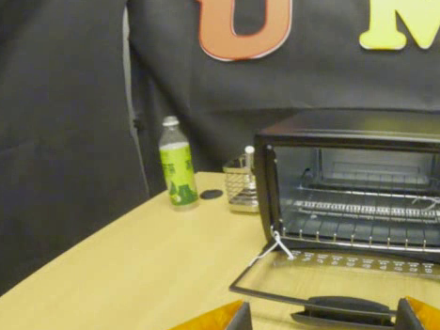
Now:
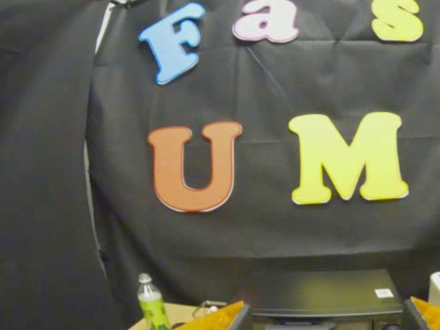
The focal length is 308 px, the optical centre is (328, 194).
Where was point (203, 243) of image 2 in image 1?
[251, 99]
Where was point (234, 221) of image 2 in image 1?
[289, 67]
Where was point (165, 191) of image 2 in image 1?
[210, 41]
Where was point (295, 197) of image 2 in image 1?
[364, 41]
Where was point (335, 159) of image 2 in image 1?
[410, 7]
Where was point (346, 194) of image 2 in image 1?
[424, 42]
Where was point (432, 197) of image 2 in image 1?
out of view
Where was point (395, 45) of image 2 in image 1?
out of view
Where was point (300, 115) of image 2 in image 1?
out of view
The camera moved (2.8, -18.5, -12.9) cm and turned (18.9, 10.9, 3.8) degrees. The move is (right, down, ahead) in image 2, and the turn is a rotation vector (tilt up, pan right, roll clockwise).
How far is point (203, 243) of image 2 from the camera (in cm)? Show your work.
In image 1: (251, 99)
Lens distortion: too large to triangulate
Depth: about 86.0 cm
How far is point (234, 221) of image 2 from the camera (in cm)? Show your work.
In image 1: (289, 67)
Lens distortion: too large to triangulate
Depth: about 86.9 cm
